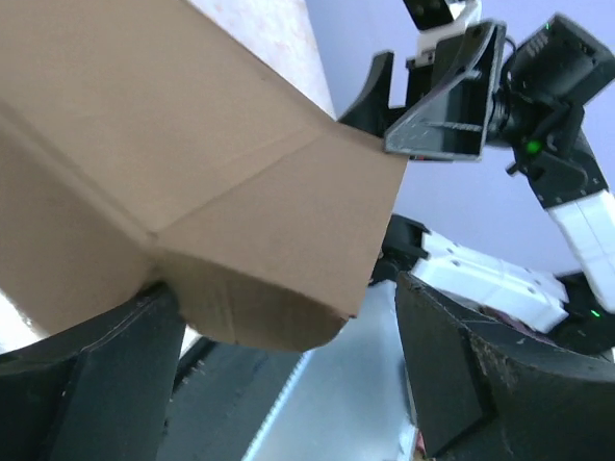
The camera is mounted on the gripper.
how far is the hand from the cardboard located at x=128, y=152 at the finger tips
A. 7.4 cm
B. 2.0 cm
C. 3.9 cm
A
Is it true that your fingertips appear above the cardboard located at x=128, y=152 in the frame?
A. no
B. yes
A
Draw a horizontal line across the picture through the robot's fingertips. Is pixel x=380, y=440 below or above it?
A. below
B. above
A
